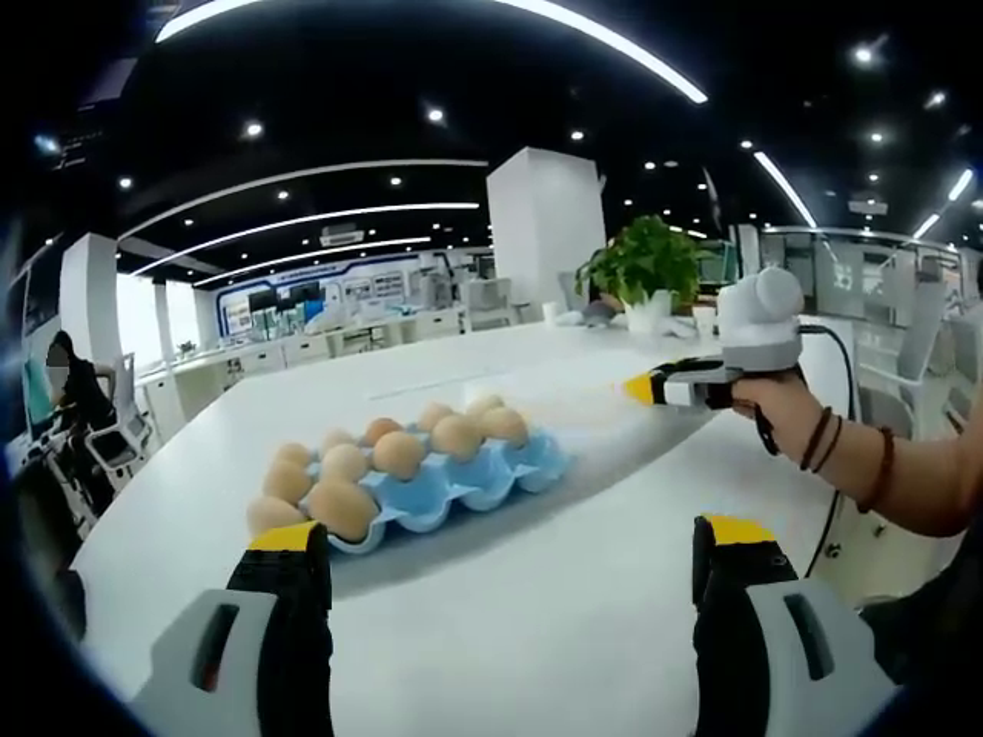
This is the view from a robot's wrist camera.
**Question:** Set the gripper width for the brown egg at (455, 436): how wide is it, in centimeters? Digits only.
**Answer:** 3.7

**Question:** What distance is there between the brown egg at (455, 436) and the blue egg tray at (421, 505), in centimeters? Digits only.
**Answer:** 6.1

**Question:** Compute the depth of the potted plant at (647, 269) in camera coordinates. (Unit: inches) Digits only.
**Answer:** 29.9

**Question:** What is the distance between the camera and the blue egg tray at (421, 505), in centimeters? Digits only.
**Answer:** 20.8

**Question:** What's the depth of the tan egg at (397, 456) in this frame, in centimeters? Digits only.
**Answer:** 22.3

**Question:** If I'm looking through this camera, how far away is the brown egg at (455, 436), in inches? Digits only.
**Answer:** 9.7

